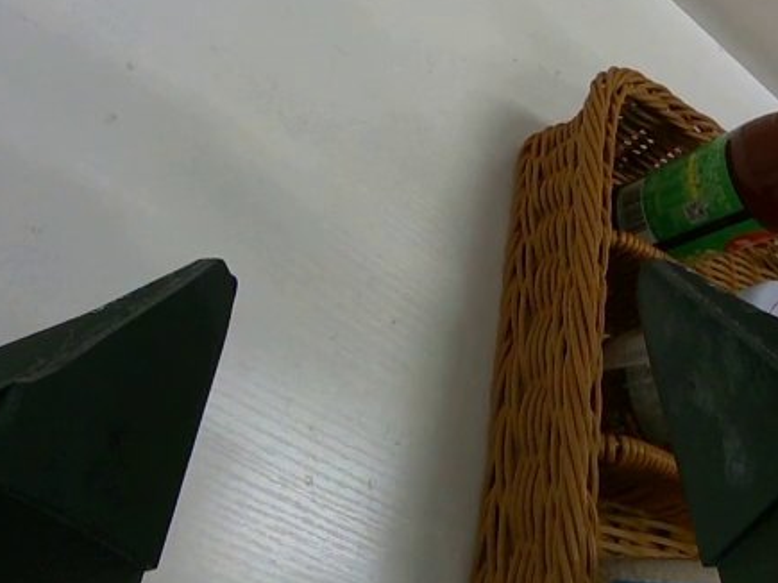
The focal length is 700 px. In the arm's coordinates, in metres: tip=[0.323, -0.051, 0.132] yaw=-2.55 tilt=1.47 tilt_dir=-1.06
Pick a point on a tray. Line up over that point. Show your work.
Tray: pixel (566, 349)
Going straight down, the gripper lands at: (230, 401)
Error right in the picture ≈ 0.103 m
Error up in the picture ≈ 0.025 m
Picture right, in the arm's axes = (cos(yaw), sin(yaw)) = (cos(-2.55), sin(-2.55)) = (-0.830, -0.558)
Picture up, in the arm's axes = (-sin(yaw), cos(yaw)) = (0.558, -0.830)
Move = error right × picture right + error up × picture up = 0.103 × (-0.830, -0.558) + 0.025 × (0.558, -0.830) = (-0.072, -0.078) m
Goal = tip + move = (0.323, -0.051) + (-0.072, -0.078) = (0.251, -0.129) m
Length of the move = √((-0.072)² + (-0.078)²) = 0.106 m
Lined up before moving (within 0.02 m)? 0.106 ≥ 0.02, so no
